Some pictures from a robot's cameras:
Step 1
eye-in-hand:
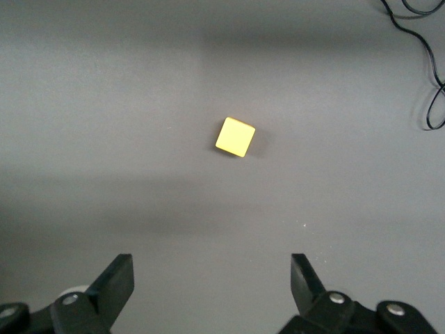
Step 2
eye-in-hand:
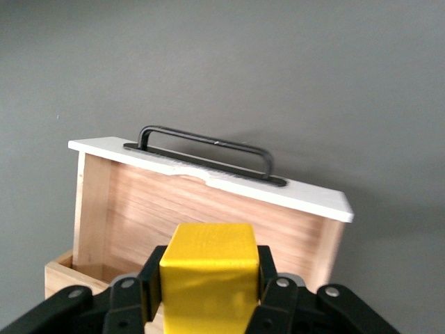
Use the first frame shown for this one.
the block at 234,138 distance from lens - 43 centimetres
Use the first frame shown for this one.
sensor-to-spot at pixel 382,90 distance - 46 centimetres
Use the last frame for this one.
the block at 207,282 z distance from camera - 13 centimetres
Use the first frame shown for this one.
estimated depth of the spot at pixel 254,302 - 55 centimetres
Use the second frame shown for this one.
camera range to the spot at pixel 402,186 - 39 centimetres
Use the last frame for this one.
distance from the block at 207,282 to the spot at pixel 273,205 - 21 centimetres
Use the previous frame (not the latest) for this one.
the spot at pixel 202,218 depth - 51 centimetres
